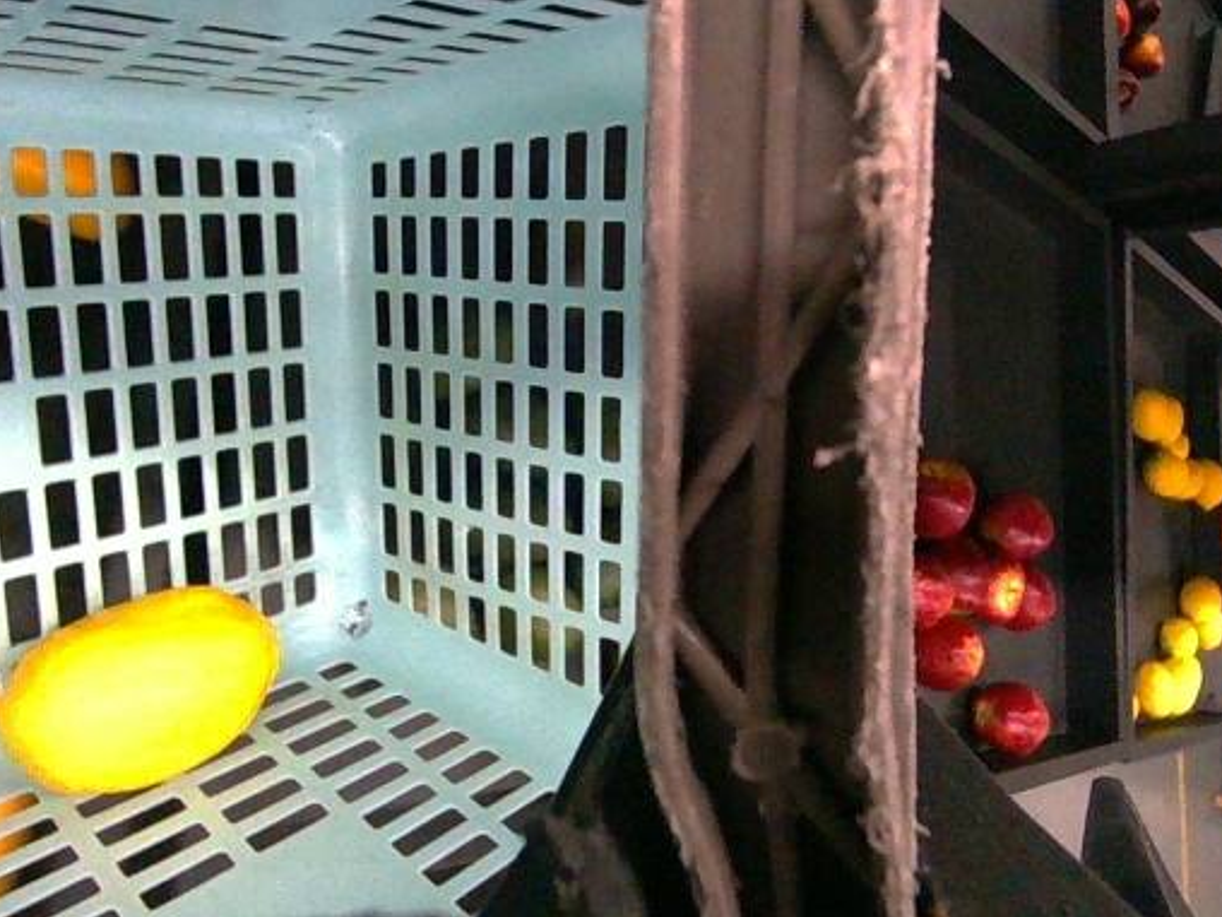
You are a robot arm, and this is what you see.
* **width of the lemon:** 5.6 cm
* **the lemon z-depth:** 28.7 cm
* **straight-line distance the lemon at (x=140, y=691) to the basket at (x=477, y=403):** 13.5 cm
